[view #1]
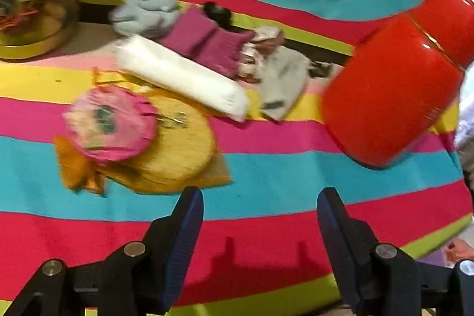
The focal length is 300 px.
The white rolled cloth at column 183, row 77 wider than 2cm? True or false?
true

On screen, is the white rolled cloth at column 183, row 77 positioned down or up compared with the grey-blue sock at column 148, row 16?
down

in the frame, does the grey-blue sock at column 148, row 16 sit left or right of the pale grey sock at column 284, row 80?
left

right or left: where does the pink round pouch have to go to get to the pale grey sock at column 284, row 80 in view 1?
right

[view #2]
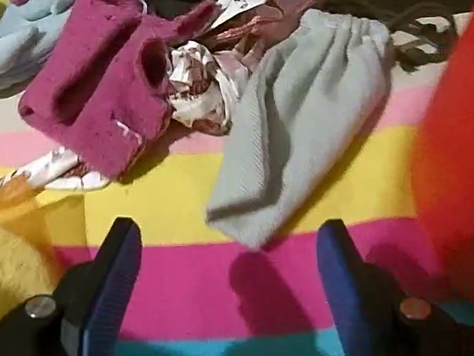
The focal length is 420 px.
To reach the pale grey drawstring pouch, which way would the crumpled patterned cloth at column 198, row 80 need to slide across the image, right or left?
right

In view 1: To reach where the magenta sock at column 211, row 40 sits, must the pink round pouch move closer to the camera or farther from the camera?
farther

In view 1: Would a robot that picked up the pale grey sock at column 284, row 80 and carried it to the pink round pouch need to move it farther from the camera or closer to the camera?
closer

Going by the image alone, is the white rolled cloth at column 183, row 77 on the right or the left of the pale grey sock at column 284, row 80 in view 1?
left

